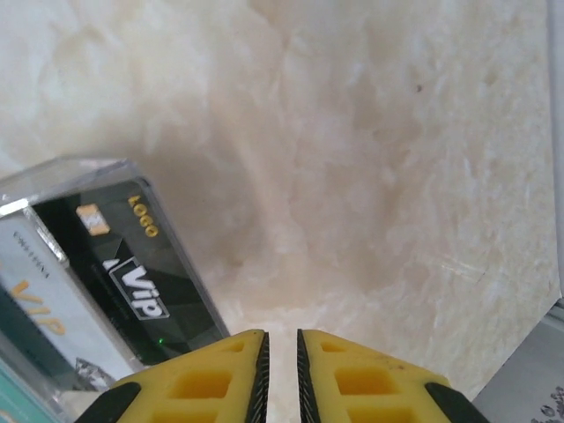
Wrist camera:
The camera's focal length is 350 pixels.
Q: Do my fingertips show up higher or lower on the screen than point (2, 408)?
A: higher
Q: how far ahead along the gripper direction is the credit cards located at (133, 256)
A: 3.7 centimetres
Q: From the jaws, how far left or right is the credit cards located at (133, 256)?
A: 5.4 centimetres to the left
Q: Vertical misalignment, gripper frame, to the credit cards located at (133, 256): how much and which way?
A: 0.5 centimetres up
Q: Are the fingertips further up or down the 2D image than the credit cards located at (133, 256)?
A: down
